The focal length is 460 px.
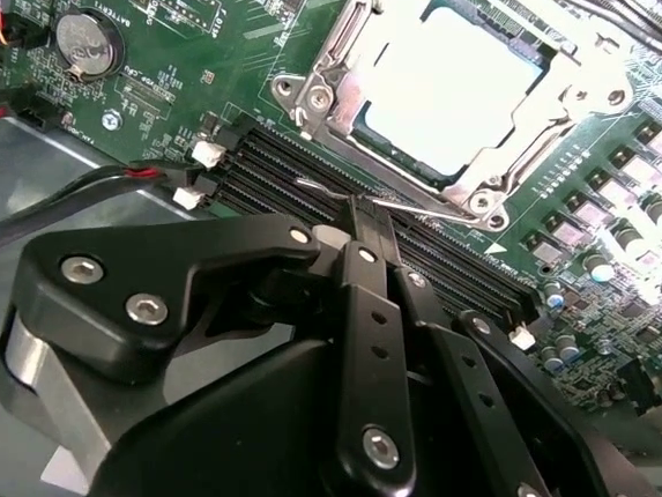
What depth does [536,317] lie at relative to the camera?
0.181 metres

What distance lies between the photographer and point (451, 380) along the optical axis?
0.087 metres

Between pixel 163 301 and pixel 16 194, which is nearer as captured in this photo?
pixel 163 301

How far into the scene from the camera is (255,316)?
0.358 feet

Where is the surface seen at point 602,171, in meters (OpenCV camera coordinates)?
(0.096, -0.027, 0.162)

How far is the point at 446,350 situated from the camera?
0.095 meters

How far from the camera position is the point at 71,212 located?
0.130 meters

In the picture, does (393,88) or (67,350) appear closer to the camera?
(67,350)

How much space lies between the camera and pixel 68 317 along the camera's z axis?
0.066 metres

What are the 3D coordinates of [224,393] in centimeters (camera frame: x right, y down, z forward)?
(-1.6, 2.2, 6.9)

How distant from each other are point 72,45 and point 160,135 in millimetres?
41

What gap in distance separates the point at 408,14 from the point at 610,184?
0.089 metres

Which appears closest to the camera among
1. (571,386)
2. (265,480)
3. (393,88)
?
(265,480)

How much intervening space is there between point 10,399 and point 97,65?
125mm

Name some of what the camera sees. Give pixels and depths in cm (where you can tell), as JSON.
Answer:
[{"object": "thin wire locking lever", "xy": [438, 214]}, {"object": "steel cpu cover", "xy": [351, 50], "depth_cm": 14.5}, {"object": "coin battery", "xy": [83, 44], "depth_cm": 15.5}]

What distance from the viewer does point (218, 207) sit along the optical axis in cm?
18.8

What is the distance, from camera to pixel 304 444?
0.220 ft

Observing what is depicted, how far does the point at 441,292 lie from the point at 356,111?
86 mm
